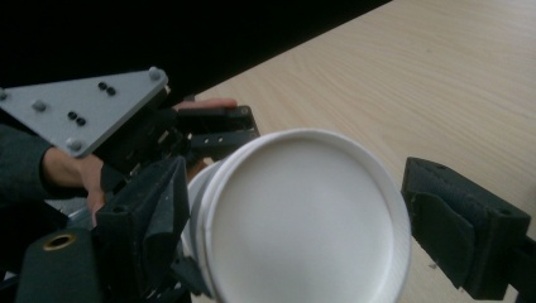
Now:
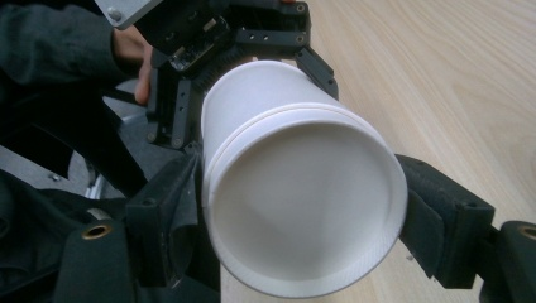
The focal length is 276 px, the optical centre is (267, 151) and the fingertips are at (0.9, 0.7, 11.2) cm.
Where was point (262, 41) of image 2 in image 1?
[217, 142]
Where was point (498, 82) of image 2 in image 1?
[417, 129]
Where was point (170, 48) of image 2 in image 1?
[128, 166]
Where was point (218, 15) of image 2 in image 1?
[169, 127]
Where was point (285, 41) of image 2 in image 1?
[239, 139]
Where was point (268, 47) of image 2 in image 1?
[225, 146]
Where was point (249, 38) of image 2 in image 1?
[204, 142]
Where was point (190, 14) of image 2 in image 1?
[148, 130]
